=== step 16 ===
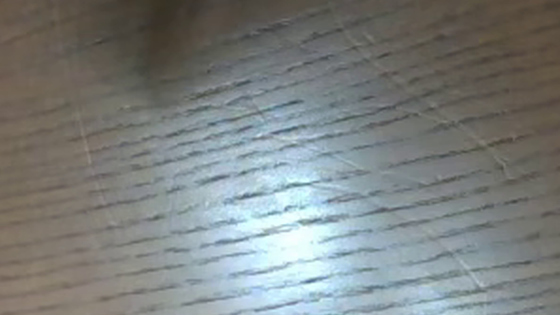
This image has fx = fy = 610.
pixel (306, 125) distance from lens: 0.14 m
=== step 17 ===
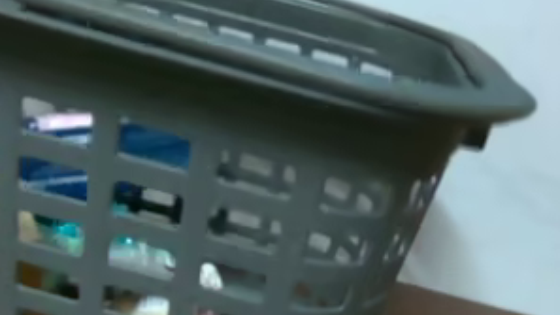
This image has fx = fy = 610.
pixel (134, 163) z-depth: 0.22 m
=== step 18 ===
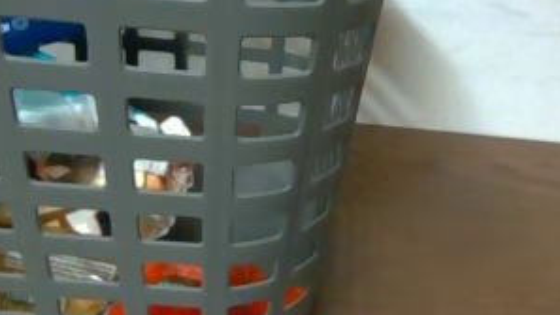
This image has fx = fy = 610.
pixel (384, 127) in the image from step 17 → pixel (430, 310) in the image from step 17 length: 0.46 m
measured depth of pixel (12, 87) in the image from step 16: 0.15 m
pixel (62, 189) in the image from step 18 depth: 0.22 m
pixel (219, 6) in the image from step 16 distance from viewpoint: 0.13 m
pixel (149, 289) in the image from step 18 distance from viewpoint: 0.24 m
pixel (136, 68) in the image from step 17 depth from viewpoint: 0.20 m
